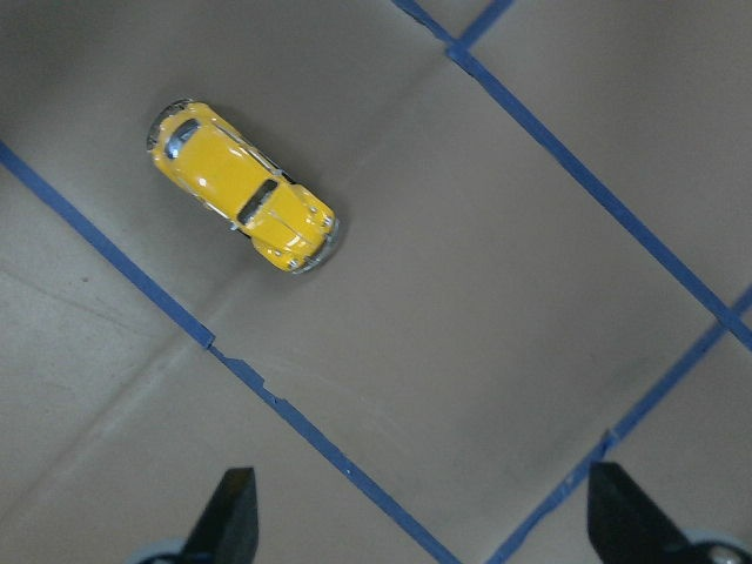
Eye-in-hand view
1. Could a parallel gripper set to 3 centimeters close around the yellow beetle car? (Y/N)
N
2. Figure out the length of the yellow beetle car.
13.1 centimeters
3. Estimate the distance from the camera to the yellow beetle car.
30.5 centimeters
